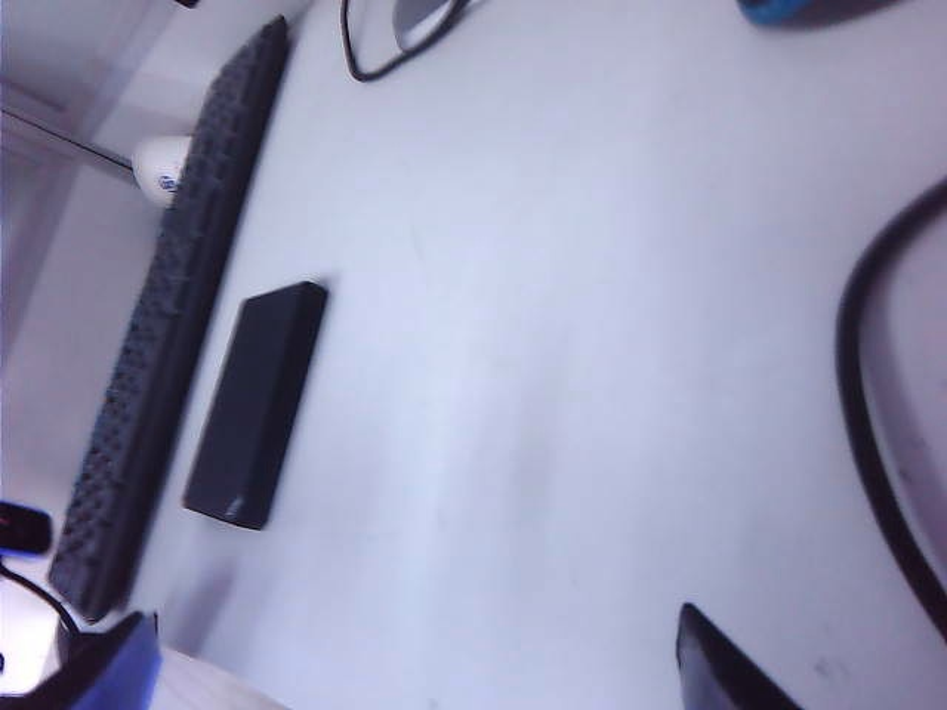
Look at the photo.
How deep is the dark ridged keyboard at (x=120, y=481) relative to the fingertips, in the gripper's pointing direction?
255 mm
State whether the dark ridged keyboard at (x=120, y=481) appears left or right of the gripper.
Left
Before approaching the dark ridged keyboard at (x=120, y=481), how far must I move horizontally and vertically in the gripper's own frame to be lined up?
225 mm left and 211 mm down
